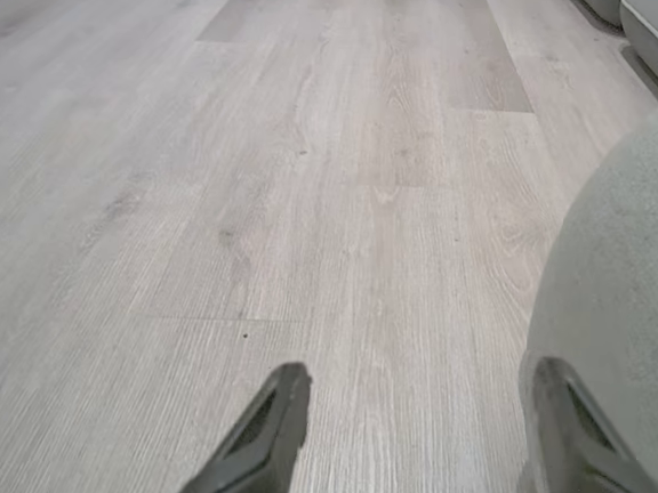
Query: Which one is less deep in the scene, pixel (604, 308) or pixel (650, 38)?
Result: pixel (604, 308)
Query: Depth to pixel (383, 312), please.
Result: around 66.9cm
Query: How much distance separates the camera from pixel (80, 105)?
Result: around 115.0cm
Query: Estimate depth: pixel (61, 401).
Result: around 59.0cm
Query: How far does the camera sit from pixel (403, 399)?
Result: around 56.1cm
